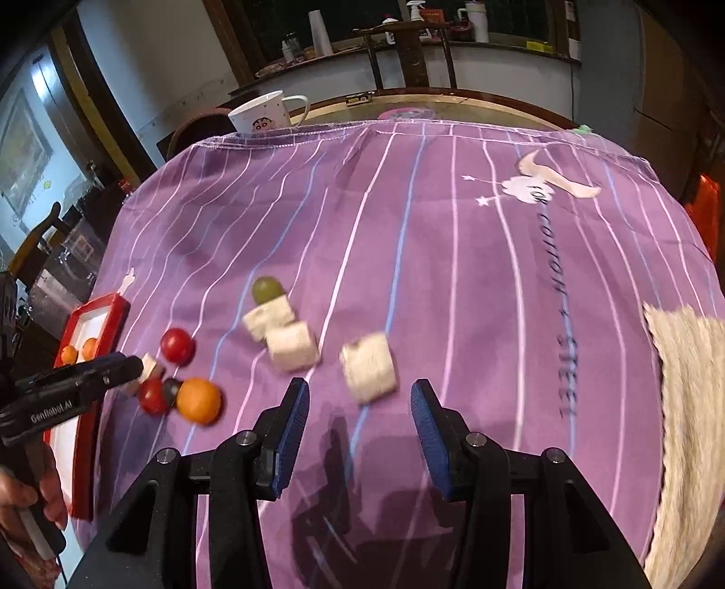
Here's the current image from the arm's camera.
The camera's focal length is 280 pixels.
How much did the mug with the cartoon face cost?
The photo doesn't show what the mug cost, so I can't tell.
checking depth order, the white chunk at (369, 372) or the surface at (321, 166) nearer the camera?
white chunk at (369, 372)
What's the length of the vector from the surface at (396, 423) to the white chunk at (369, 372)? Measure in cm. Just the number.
3.6
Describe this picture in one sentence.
A black gripper reaches over a table with a striped purple cloth, where pale cubes and small round fruit-like items lie, while a hand holds another gripper at the left.
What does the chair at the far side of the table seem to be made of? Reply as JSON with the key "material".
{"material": "wood"}
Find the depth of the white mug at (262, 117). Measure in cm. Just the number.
34.7
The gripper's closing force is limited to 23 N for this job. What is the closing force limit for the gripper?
23 N
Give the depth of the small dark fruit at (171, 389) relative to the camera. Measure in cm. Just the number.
17.6
